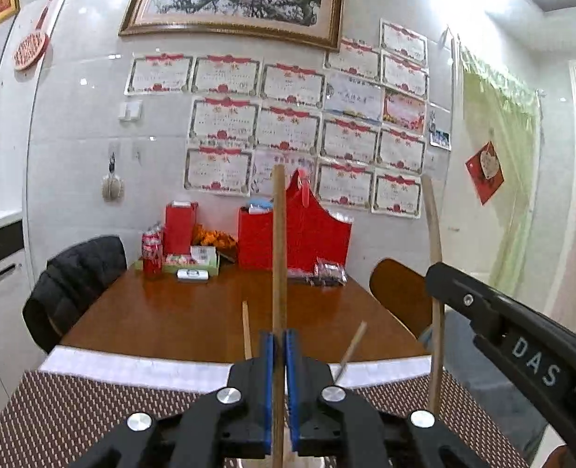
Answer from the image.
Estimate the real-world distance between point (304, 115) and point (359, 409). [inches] As the crow flies, point (304, 115) to point (359, 409) is 48.0 in.
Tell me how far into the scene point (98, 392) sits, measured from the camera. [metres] The camera is separated from point (98, 392) by 0.334 m.
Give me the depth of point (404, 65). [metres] Point (404, 65) lies at roughly 1.177 m from the camera.
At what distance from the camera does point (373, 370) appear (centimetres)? From where the picture was taken, point (373, 370) is about 51.5 cm away.
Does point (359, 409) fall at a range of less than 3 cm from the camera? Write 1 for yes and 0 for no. 0
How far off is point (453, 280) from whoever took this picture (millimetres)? Point (453, 280) has a depth from the camera of 126 mm.
